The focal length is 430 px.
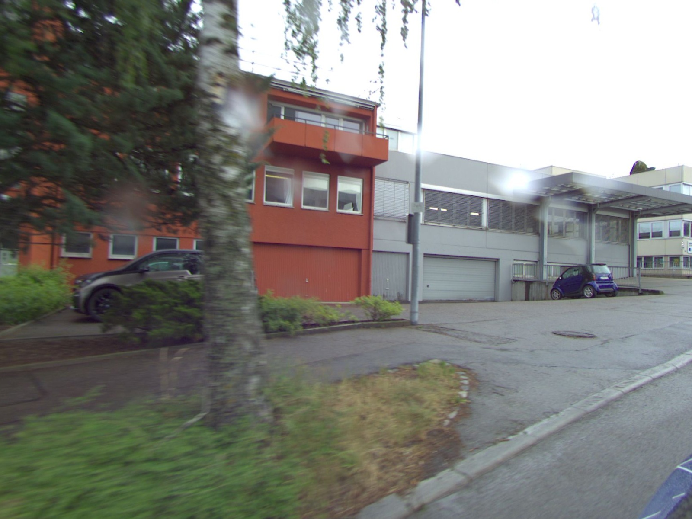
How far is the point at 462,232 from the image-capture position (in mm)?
24086

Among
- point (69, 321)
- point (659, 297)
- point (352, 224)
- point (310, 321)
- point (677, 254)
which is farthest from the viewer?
point (677, 254)

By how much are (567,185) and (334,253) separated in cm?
1456

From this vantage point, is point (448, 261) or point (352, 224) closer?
point (352, 224)

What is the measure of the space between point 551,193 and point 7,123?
27.2m

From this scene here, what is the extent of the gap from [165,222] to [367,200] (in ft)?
49.4

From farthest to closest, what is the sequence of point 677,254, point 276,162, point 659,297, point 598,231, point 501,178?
point 677,254, point 598,231, point 501,178, point 276,162, point 659,297

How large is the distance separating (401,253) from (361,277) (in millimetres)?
3142

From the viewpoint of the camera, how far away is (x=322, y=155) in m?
5.95

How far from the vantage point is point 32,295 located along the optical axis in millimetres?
8727

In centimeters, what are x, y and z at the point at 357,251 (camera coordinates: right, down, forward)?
(53, -40, 2074)

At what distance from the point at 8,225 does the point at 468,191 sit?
22.3 meters

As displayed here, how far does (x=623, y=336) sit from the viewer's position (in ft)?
25.3

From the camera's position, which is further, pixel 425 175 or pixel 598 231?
pixel 598 231

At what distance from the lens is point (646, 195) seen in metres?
25.6

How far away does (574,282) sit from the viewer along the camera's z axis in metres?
19.6

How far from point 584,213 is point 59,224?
31185 mm

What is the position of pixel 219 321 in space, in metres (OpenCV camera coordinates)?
(-1.77, 0.83, 6.02)

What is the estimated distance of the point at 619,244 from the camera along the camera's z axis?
29884 millimetres

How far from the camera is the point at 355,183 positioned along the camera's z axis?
67.7 ft

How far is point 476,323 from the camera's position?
30.0 ft

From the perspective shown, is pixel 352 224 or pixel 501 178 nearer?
pixel 352 224

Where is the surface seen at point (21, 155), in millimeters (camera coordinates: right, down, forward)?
(-3953, -1224, 5227)
